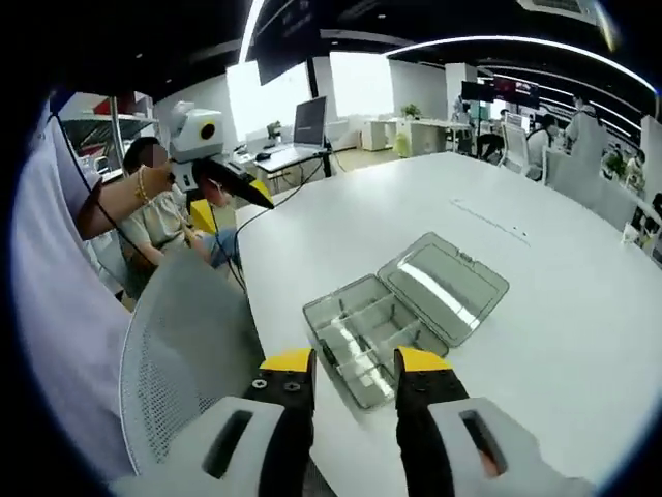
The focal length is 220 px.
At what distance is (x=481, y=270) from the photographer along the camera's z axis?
26.2 cm

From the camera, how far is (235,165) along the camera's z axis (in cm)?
26.8

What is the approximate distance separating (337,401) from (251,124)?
485.7 cm

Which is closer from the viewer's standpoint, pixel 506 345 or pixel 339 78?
pixel 506 345

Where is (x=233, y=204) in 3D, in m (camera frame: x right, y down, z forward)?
(-1.895, -0.789, 3.210)

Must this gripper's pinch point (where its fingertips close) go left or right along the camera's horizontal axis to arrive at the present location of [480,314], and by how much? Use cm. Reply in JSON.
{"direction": "right", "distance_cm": 15.2}

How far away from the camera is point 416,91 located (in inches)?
178.88

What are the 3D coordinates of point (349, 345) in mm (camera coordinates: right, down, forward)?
(2, 120, 263)

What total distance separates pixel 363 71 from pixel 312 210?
5.333m

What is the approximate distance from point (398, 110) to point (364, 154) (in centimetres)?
182.8

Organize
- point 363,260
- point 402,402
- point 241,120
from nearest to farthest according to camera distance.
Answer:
point 402,402 < point 363,260 < point 241,120

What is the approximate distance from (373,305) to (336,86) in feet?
17.395

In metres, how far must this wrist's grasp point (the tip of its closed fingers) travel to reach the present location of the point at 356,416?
0.149

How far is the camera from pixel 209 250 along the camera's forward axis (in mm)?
994

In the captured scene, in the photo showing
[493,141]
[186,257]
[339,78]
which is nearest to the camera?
[186,257]

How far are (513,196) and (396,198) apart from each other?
1.482 ft

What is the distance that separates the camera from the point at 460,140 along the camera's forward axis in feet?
11.570

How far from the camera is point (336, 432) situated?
182 mm

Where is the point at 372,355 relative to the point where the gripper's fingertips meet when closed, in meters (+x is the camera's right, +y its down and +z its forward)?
(0.018, 0.063, 0.101)

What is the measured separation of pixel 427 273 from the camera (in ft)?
0.983

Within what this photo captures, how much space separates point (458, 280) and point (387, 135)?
16.517 ft

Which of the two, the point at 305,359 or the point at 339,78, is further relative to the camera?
the point at 339,78

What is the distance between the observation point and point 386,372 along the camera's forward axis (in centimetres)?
23.8

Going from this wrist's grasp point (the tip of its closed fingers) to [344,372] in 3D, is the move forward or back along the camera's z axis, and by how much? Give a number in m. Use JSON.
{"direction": "forward", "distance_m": 0.078}

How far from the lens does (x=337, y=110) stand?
13.950 feet

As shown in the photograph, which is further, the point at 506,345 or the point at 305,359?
the point at 506,345

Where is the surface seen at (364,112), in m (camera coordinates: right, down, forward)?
(0.410, -3.360, 4.473)
